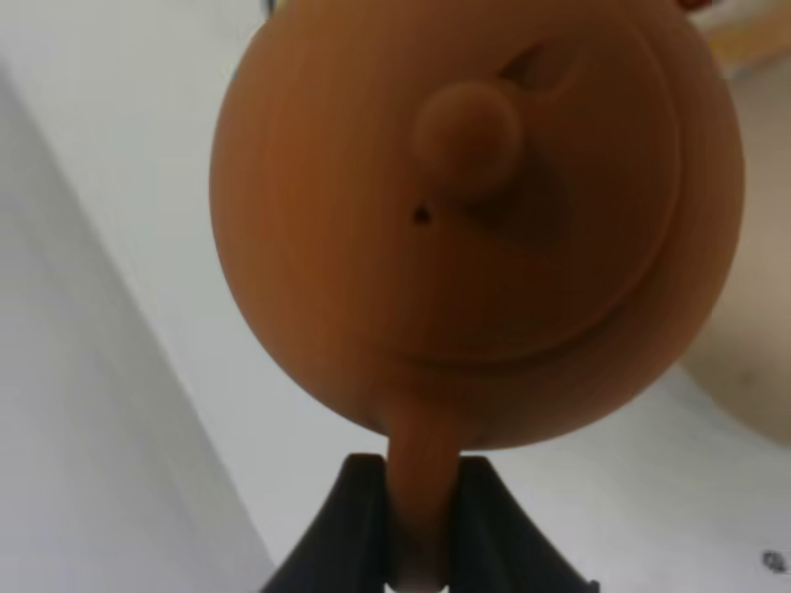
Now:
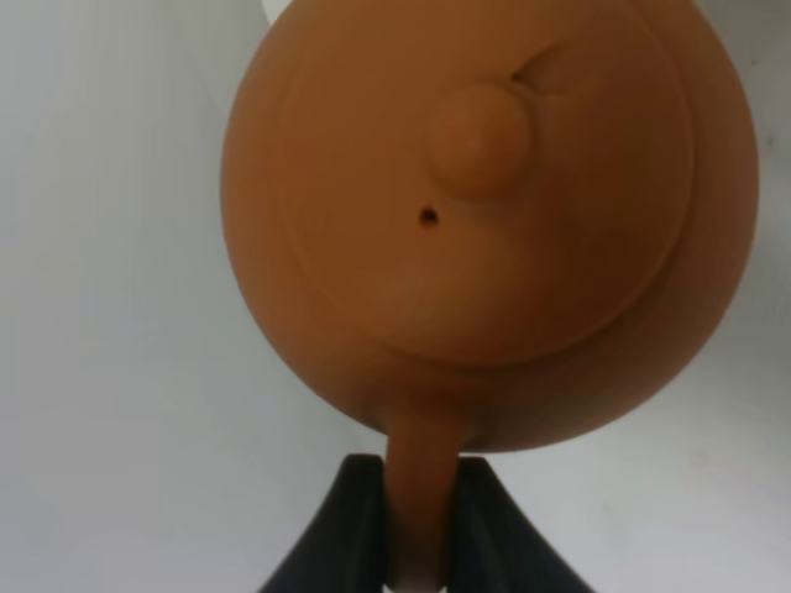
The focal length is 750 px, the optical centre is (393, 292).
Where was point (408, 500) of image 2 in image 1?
moved
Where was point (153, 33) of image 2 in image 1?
out of view
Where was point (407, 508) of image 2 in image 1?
moved
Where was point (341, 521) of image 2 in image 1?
on the gripper
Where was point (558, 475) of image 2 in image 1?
[213, 293]
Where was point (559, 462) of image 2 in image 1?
[212, 283]
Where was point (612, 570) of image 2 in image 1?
[254, 348]
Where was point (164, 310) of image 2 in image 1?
out of view
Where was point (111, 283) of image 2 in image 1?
out of view
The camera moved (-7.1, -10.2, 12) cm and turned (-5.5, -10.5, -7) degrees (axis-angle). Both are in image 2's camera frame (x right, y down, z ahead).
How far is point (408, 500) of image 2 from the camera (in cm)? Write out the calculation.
In image 1: it moved, so can't triangulate
Estimated depth ≈ 9.7 cm
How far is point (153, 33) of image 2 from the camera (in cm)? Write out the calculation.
In image 1: out of view, so can't triangulate
Estimated depth ≈ 34.2 cm
